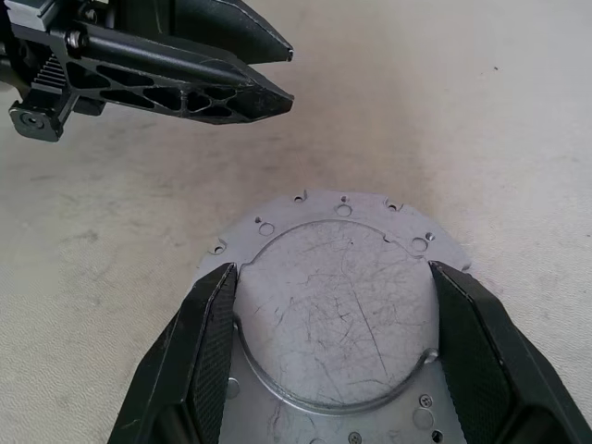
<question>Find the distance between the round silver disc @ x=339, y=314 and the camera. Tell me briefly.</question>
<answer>The depth of the round silver disc @ x=339, y=314 is 9.7 cm.</answer>
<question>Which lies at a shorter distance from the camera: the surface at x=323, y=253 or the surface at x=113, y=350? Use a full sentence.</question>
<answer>Looking at the surface at x=323, y=253 and the surface at x=113, y=350, what sits nearer the lens is the surface at x=323, y=253.</answer>
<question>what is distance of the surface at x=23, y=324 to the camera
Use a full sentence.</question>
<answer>The estimated depth of the surface at x=23, y=324 from the camera is 14.0 cm.</answer>
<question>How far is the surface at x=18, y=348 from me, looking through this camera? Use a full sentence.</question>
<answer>The surface at x=18, y=348 lies at roughly 13.4 cm from the camera.</answer>
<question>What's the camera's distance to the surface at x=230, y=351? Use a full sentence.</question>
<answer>The surface at x=230, y=351 has a depth from the camera of 9.4 cm.</answer>
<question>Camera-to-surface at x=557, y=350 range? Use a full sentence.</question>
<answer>The camera sees the surface at x=557, y=350 at a depth of 11.9 cm.</answer>
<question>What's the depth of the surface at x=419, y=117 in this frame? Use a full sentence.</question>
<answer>Relative to the camera, the surface at x=419, y=117 sits at a depth of 19.1 cm.</answer>
